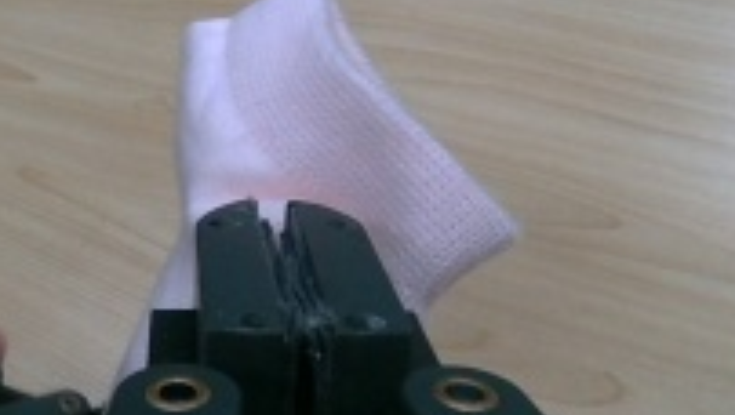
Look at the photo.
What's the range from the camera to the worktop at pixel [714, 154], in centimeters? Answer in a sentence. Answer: The distance from the camera to the worktop at pixel [714, 154] is 31.2 cm.
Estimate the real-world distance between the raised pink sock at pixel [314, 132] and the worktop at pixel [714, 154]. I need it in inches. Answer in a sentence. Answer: The segment joining the raised pink sock at pixel [314, 132] and the worktop at pixel [714, 154] has a length of 8.5 in.
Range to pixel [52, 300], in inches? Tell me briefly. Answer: Pixel [52, 300] appears at a camera distance of 11.3 in.
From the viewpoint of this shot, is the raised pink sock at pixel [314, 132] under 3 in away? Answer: no
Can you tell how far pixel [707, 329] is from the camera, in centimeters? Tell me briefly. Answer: Looking through the camera, pixel [707, 329] is about 26.7 cm away.
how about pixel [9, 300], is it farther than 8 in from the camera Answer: yes
